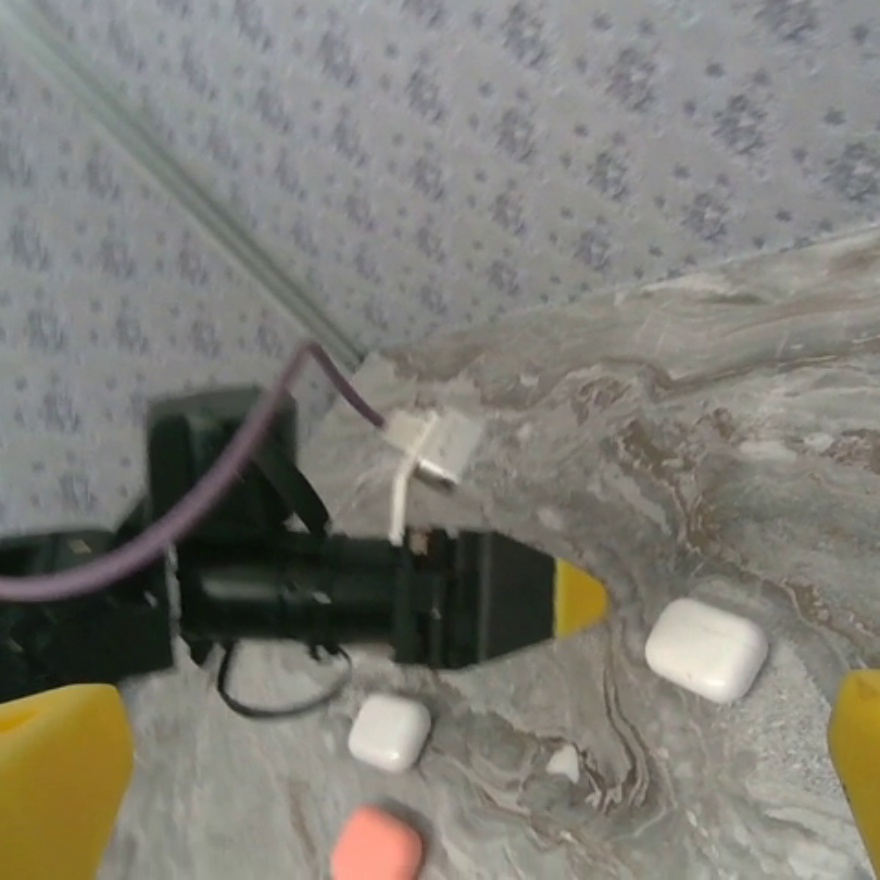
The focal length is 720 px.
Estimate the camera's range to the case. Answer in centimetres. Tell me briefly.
That's 35.4 centimeters.
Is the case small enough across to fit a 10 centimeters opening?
yes
